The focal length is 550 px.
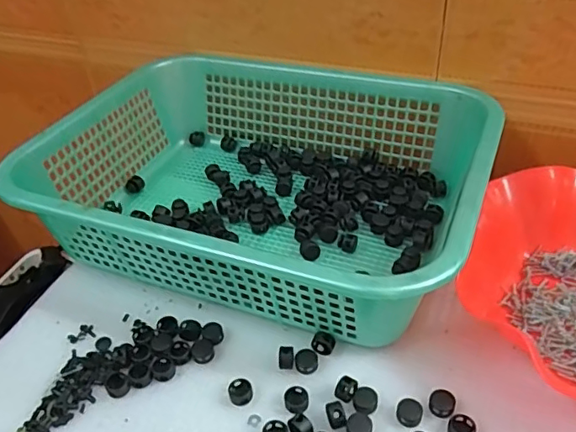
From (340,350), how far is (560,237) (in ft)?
0.725

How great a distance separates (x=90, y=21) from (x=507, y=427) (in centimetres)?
64.5

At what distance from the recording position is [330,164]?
0.598m

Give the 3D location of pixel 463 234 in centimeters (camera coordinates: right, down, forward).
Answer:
(11.7, 1.3, 36.6)

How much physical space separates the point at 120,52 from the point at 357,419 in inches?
21.98

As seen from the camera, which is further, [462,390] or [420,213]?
[420,213]

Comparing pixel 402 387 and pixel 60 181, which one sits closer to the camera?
pixel 402 387

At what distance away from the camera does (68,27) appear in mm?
709

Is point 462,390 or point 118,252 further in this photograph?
point 118,252

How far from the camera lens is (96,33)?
2.309ft

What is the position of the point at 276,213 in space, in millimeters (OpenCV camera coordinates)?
(-11, -3, 532)

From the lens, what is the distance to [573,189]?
48.1 cm

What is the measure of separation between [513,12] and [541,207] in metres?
0.174

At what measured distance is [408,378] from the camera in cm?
40.0

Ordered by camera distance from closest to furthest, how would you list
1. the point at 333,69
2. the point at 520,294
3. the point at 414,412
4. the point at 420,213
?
the point at 414,412
the point at 520,294
the point at 420,213
the point at 333,69

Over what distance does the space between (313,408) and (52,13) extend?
0.597m

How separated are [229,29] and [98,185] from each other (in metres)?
0.230

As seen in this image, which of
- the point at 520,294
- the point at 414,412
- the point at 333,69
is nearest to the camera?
the point at 414,412

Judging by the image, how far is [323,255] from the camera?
1.637 ft

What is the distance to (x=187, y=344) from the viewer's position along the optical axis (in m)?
0.429

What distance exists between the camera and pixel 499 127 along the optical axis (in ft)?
1.556

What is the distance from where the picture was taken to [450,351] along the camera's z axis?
41.7 cm

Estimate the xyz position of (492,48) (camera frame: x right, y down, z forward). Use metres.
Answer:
(0.190, -0.156, 0.517)
